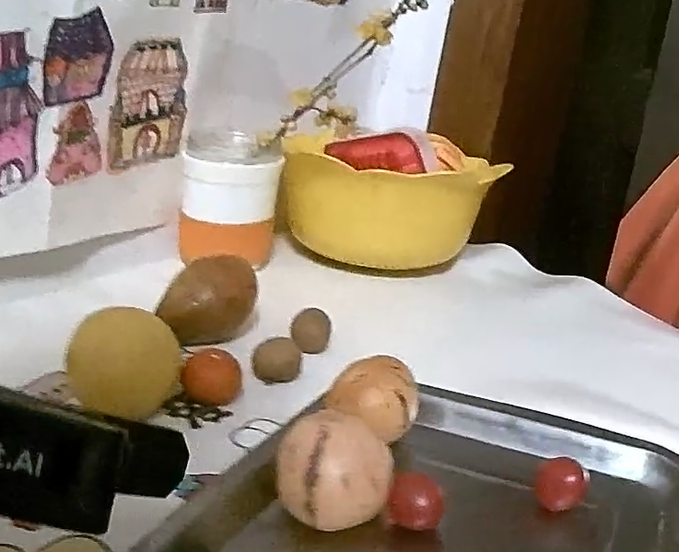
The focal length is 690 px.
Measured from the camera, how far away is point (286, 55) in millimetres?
636

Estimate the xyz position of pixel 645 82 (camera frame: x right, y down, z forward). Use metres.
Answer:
(0.371, -0.259, 0.791)

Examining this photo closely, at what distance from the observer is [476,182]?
0.563 meters

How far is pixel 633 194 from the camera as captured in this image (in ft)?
2.715

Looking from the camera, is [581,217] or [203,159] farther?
[581,217]

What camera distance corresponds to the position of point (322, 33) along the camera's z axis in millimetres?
664

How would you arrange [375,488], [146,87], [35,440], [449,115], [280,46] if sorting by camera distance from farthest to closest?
[449,115]
[280,46]
[146,87]
[375,488]
[35,440]

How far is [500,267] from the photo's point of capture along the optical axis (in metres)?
0.661

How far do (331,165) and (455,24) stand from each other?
272mm

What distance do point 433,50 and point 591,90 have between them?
9.60 inches

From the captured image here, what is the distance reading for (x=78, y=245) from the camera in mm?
509

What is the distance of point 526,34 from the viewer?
0.688 m

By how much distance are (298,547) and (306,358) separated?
0.595 feet

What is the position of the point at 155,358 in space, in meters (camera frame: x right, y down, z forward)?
(-0.091, 0.037, 0.328)

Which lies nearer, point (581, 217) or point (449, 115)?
point (449, 115)

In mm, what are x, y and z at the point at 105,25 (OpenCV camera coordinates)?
(-174, -183, 456)

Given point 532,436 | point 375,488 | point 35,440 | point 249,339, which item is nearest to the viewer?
point 35,440

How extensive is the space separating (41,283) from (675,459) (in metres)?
0.440

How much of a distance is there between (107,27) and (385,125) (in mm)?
384

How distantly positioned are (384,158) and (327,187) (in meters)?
0.056

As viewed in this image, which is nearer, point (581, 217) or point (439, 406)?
point (439, 406)

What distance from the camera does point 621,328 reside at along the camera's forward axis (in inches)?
21.64

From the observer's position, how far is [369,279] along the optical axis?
589mm
